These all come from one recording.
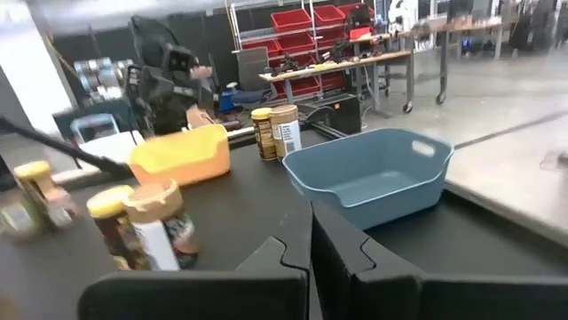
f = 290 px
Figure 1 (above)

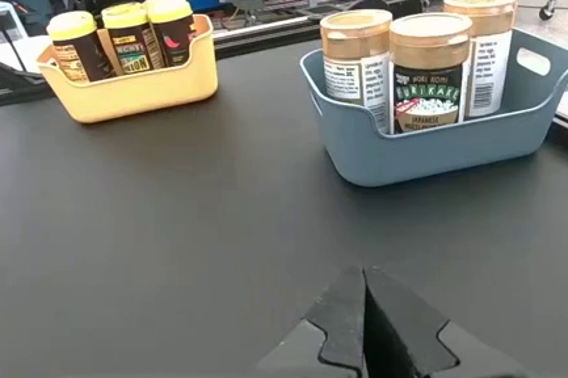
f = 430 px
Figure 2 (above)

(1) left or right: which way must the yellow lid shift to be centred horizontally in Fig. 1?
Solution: right
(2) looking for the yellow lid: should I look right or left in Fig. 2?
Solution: left
